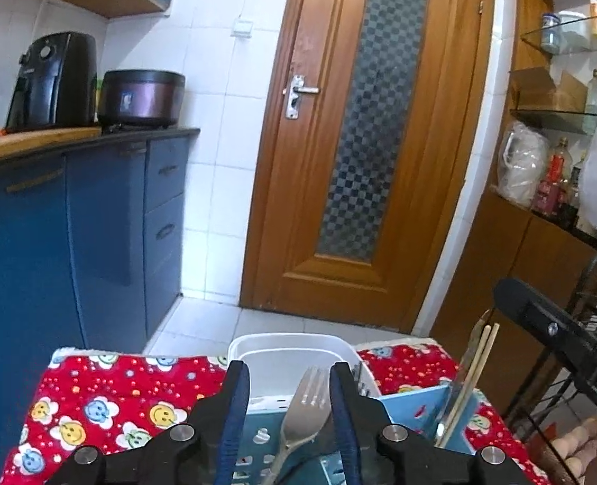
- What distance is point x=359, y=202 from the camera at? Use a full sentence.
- From the viewpoint of this photo, point x=359, y=202 is 133.8 centimetres away.
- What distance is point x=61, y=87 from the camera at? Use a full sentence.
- From the viewpoint of this photo, point x=61, y=87 is 59.0 centimetres away.
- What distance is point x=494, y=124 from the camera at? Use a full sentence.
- From the viewpoint of this photo, point x=494, y=124 is 114.7 centimetres away.
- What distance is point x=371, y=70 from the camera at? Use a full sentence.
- From the viewpoint of this photo, point x=371, y=70 is 114.9 centimetres away.
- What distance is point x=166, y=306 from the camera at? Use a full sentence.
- From the viewpoint of this photo, point x=166, y=306 is 130.6 centimetres away.
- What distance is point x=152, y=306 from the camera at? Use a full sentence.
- From the viewpoint of this photo, point x=152, y=306 is 113.4 centimetres away.
